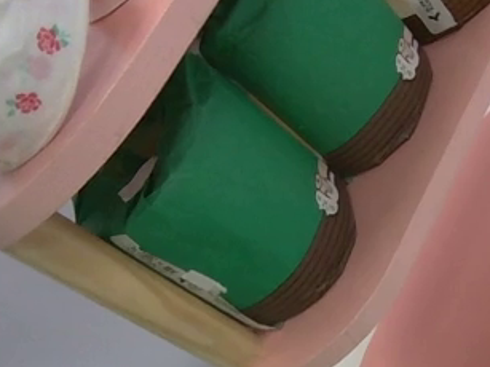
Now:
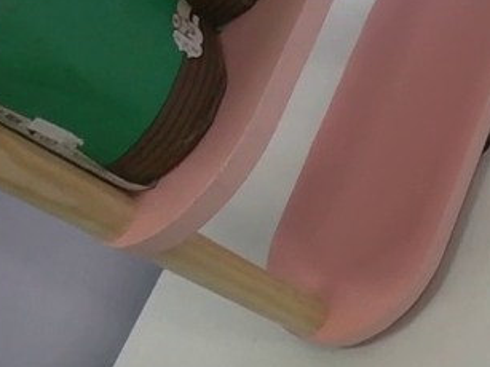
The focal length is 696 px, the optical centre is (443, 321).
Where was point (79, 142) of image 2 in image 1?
[222, 290]
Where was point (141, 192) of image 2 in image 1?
[267, 332]
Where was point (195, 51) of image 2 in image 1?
[332, 209]
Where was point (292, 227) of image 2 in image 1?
[383, 348]
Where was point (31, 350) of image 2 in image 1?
out of view
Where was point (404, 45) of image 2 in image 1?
out of view
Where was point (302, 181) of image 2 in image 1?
[394, 303]
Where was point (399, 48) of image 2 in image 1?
out of view
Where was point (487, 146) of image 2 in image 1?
out of view
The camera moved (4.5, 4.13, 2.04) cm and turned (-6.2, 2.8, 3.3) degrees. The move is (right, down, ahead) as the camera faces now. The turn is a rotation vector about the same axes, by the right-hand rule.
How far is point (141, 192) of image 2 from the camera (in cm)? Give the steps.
In image 1: (267, 332)
Lens distortion: small
With the camera's turn undone = (267, 332) rotated by (6.2, -2.8, -3.3) degrees = (228, 267)
Shift in x = 228 - 141 = 87 px
Pixels from centre = 228 - 443 = -215 px
Depth = (focal length * move right - pixels from centre * move ahead) / shift = (696 * 4.5 - (-215) * 2.04) / 87 = (3132 - (-438.6)) / 87 = 3570.6 / 87 = 41.0 cm
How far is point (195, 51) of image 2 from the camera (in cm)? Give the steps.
In image 1: (332, 209)
Lens distortion: small
With the camera's turn undone = (332, 209) rotated by (6.2, -2.8, -3.3) degrees = (285, 137)
Shift in x = 285 - 195 = 90 px
Pixels from centre = 285 - 443 = -158 px
Depth = (focal length * move right - pixels from centre * move ahead) / shift = (696 * 4.5 - (-158) * 2.04) / 90 = (3132 - (-322.32)) / 90 = 3454.32 / 90 = 38.4 cm
